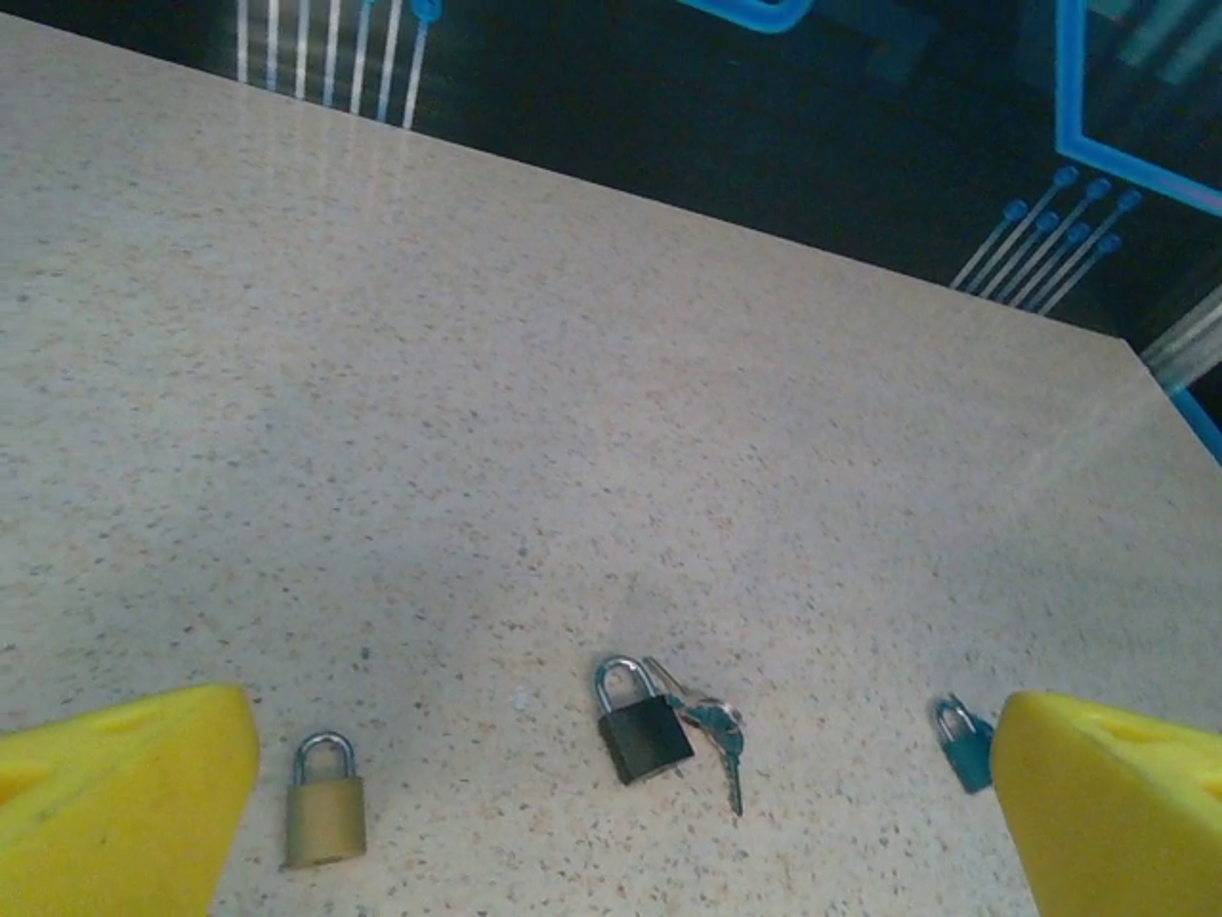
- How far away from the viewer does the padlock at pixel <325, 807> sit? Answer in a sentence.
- It's 24.5 cm away.
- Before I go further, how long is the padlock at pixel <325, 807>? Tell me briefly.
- 4.5 cm or so.
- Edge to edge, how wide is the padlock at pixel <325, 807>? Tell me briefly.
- 2.4 cm wide.
